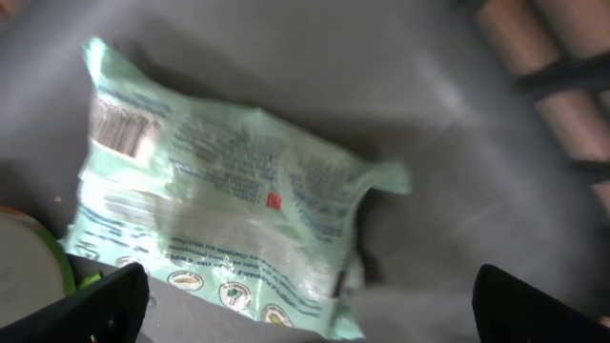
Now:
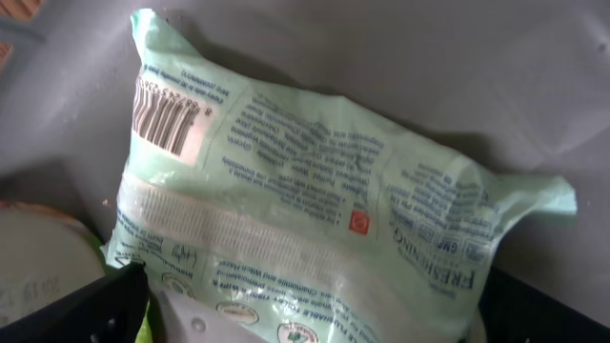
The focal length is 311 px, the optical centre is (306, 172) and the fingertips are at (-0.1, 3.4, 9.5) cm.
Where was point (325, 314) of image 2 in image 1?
[254, 273]
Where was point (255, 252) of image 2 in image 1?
[198, 228]
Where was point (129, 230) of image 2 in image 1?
[92, 219]
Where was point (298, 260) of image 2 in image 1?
[231, 232]
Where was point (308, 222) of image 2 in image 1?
[236, 203]
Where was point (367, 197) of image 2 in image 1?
[277, 182]
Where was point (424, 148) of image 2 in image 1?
[317, 145]
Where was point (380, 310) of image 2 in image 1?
[291, 261]
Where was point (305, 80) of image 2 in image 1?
[233, 94]
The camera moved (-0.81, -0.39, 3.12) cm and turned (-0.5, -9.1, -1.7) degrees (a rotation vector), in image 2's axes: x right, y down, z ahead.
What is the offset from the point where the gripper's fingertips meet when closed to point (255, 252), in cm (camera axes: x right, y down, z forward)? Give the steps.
Match in image 1: (198, 228)
Lens distortion: small
Corrected for the turn = (198, 228) rotated by (0.5, 9.1, 1.7) degrees = (250, 221)
Parallax in y = 221 − 252 = -31 px
Pixels from centre = 221 − 172 = 49 px
Depth = (focal length × move down − pixels from centre × move ahead) / parallax = (311 × (-0.39) − 49 × 3.12) / (-31) = (-121.29 − 152.88) / (-31) = -274.17 / (-31) = 8.8 cm
Right of the camera = (x − centre x) × depth / focal length = (255 − 306) × 8.8 / 311 = -1.4 cm
Down from the camera = (y − centre y) × depth / focal length = (252 − 172) × 8.8 / 311 = 2.3 cm
From the fingertips = (right, down, depth) − fingertips = (-1.4, 2.3, 8.8) − (-0.1, 3.4, 9.5) = (-1.3, -1.1, -0.7) cm
Would the fingertips close on that exact spot? maybe
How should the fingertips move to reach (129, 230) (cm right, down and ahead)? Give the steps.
Match in image 1: (92, 219)
Lens distortion: small
Corrected for the turn = (92, 219) rotated by (0.5, 9.1, 1.7) degrees = (157, 207)
Parallax in x = 157 − 129 = 28 px
Pixels from centre = 157 − 306 = -149 px
Depth = (focal length × move right − pixels from centre × move ahead) / parallax = (311 × (-0.81) − (-149) × 3.12) / 28 = (-251.91 − (-464.88)) / 28 = 212.97 / 28 = 7.6 cm
Right of the camera = (x − centre x) × depth / focal length = (129 − 306) × 7.6 / 311 = -4.3 cm
Down from the camera = (y − centre y) × depth / focal length = (230 − 172) × 7.6 / 311 = 1.4 cm
From the fingertips = (right, down, depth) − fingertips = (-4.3, 1.4, 7.6) − (-0.1, 3.4, 9.5) = (-4.2, -2.0, -1.9) cm
Would the fingertips close on that exact spot? no
